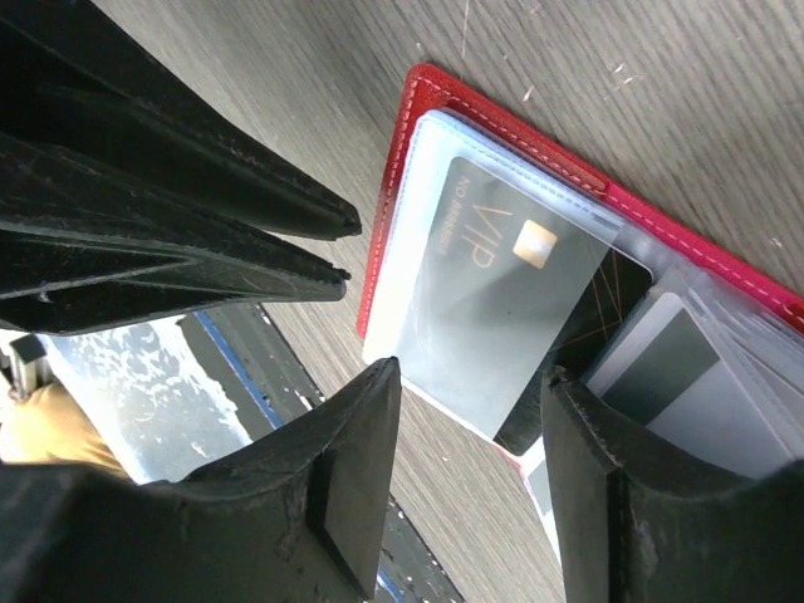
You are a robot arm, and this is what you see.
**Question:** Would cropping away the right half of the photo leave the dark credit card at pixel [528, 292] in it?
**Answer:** No

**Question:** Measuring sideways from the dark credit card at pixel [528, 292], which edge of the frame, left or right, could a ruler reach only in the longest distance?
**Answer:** Left

